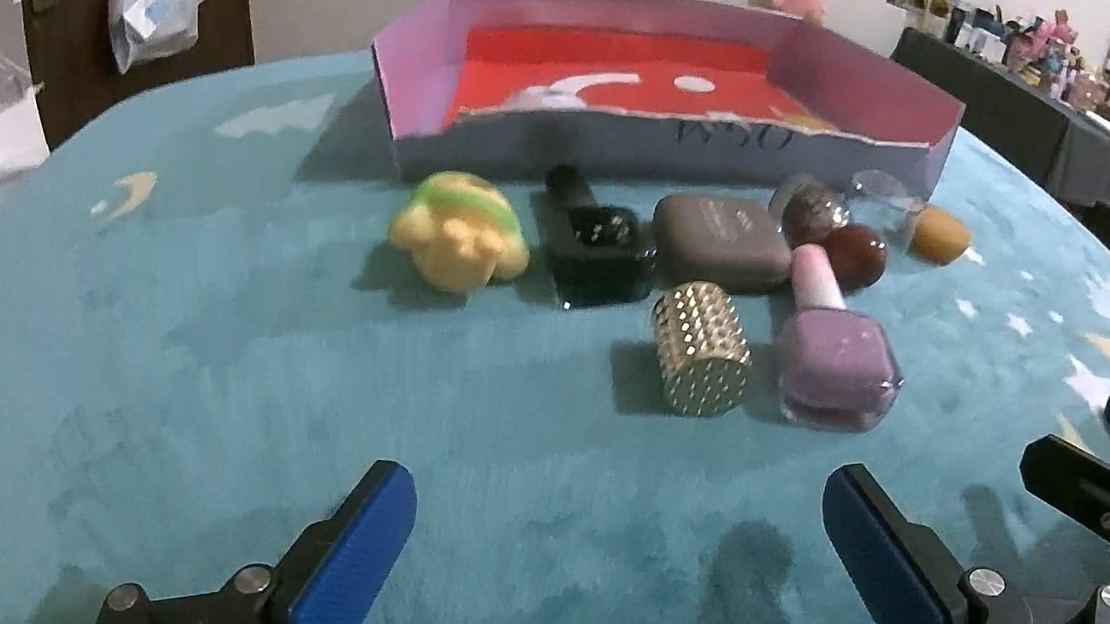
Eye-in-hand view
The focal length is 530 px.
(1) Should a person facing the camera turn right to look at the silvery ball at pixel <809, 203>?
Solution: No.
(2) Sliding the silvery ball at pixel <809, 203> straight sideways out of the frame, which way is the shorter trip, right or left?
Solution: Right.
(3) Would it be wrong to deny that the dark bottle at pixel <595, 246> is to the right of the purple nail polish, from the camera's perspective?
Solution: No.
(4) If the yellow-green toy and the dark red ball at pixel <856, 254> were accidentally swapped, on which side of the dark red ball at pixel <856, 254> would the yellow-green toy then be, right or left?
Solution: Right.
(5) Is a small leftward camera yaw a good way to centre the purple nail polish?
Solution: No.
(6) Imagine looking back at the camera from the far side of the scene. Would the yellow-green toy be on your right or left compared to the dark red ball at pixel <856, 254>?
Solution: Right.
